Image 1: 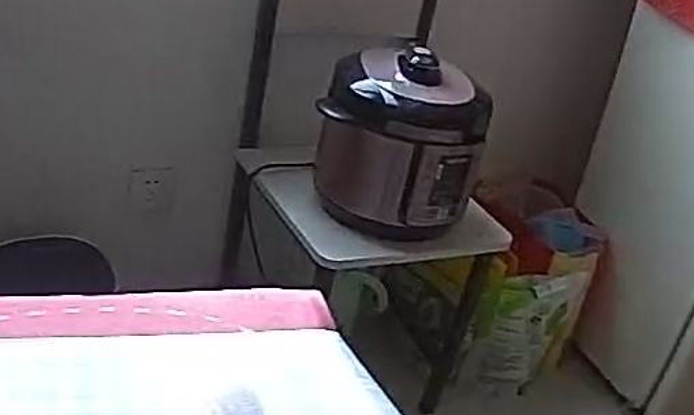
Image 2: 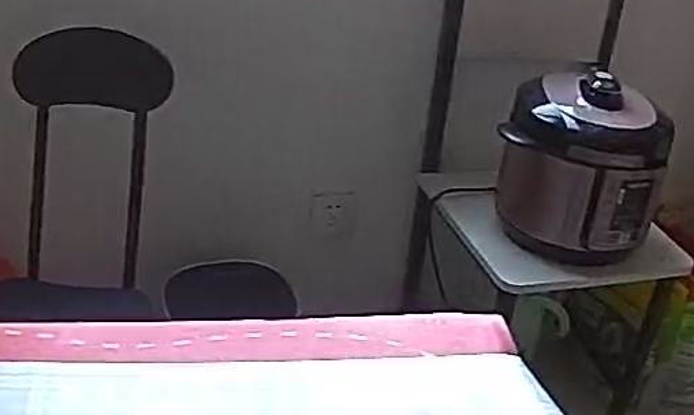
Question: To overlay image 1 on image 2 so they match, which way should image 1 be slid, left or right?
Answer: Right

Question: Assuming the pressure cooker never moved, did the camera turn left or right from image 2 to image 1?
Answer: Right

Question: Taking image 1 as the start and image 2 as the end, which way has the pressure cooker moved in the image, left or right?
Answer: Right

